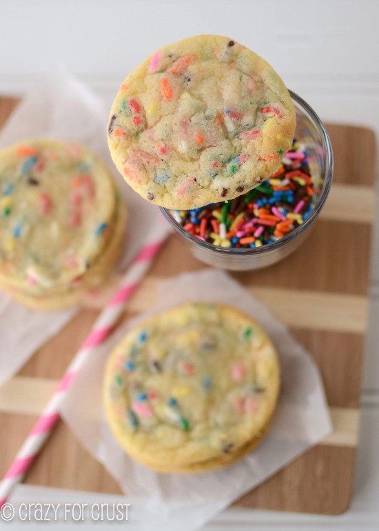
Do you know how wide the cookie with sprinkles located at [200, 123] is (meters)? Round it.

The cookie with sprinkles located at [200, 123] is roughly 0.07 m across.

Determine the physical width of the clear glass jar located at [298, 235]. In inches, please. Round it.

For the clear glass jar located at [298, 235], the width is 3 in.

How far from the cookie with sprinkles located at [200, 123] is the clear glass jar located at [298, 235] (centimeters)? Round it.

A straight line from the clear glass jar located at [298, 235] to the cookie with sprinkles located at [200, 123] would be 7 cm long.

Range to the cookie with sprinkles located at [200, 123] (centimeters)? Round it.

The camera is separated from the cookie with sprinkles located at [200, 123] by 30 cm.

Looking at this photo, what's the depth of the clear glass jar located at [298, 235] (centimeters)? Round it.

The depth of the clear glass jar located at [298, 235] is 34 cm.

